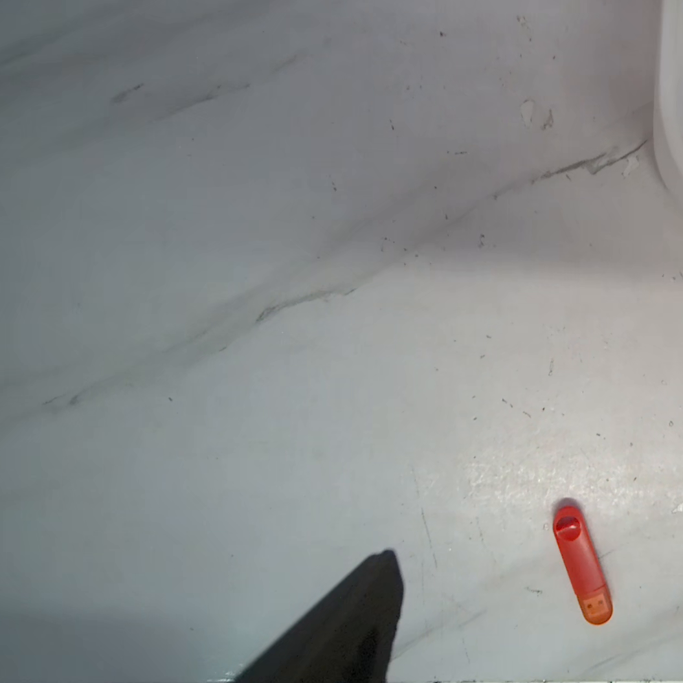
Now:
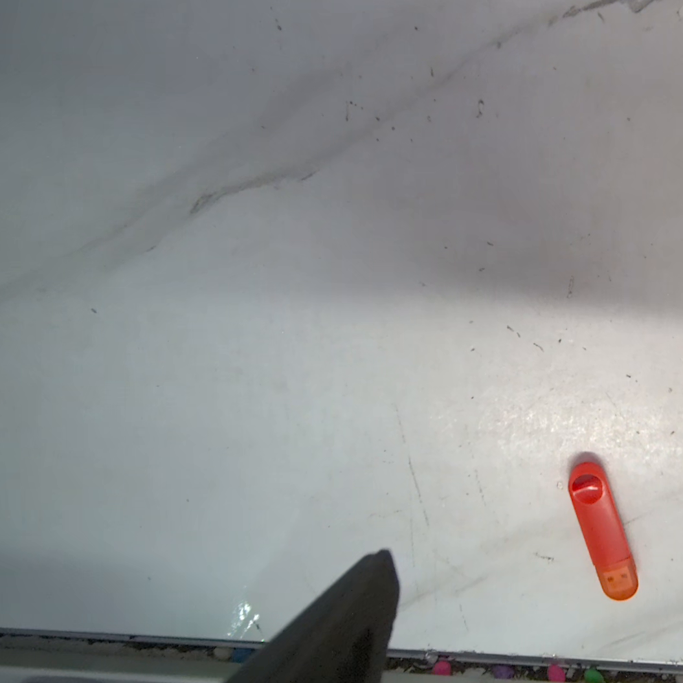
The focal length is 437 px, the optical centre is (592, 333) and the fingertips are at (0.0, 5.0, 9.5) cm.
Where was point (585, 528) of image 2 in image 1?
[567, 562]
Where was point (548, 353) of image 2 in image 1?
[534, 419]
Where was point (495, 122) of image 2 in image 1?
[493, 250]
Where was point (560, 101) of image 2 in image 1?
[540, 234]
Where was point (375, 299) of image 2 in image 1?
[399, 382]
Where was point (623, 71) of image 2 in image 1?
[585, 213]
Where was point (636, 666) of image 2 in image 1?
out of view
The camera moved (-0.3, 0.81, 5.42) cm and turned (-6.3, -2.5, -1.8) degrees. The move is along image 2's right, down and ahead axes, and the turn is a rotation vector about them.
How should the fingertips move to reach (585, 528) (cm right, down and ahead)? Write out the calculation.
Same point in image 1: (567, 562)
Lens distortion: small, but non-square pixels can throw off triangulation
Estimated depth ≈ 19.1 cm
Right of the camera ≈ -0.3 cm
Down from the camera ≈ 8.0 cm
From the fingertips = (right, down, depth) - fingertips = (-0.3, 8.0, 19.1) - (0.0, 5.0, 9.5) = (-0.3, 3.0, 9.6) cm
Is that point where the fingertips would close? no
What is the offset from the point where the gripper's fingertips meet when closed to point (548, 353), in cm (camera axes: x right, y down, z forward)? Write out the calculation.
Same point in image 1: (534, 419)
Lens distortion: small, but non-square pixels can throw off triangulation
Estimated depth ≈ 18.0 cm
Right of the camera = (x - centre x) * depth / focal length = (548 - 592) * 18.0 / 437 = -1.8 cm
Down from the camera = (y - centre y) * depth / focal length = (353 - 333) * 18.0 / 437 = 0.8 cm
From the fingertips = (right, down, depth) - fingertips = (-1.8, 0.8, 18.0) - (0.0, 5.0, 9.5) = (-1.8, -4.2, 8.5) cm
Is that point where the fingertips would close? no
